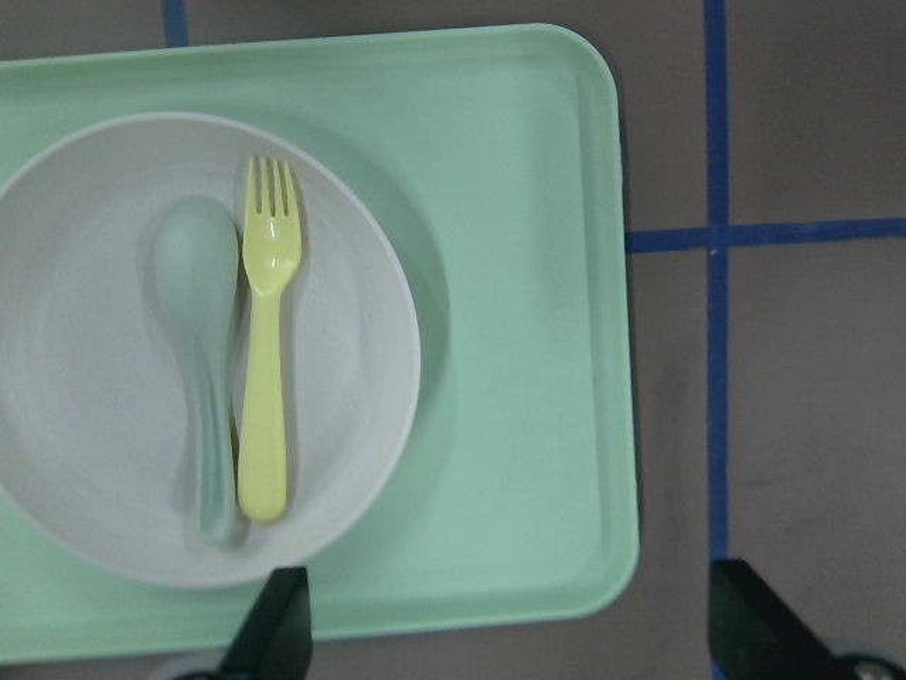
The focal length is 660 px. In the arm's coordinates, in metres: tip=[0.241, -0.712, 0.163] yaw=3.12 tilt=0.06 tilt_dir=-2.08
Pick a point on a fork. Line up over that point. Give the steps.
Fork: pixel (272, 240)
Where the gripper would land: (474, 447)
Offset right in the image ≈ -0.087 m
Offset up in the image ≈ 0.097 m
Image right, in the arm's axes = (cos(yaw), sin(yaw)) = (cos(3.12), sin(3.12)) = (-1.000, 0.022)
Image up, in the arm's axes = (-sin(yaw), cos(yaw)) = (-0.022, -1.000)
Move = offset right × image right + offset up × image up = -0.087 × (-1.000, 0.022) + 0.097 × (-0.022, -1.000) = (0.085, -0.099) m
New position = tip + move = (0.241, -0.712) + (0.085, -0.099) = (0.326, -0.811) m
Length of the move = √(0.085² + (-0.099)²) = 0.130 m
Lined up before moving (within 0.02 m)? 0.130 ≥ 0.02, so no
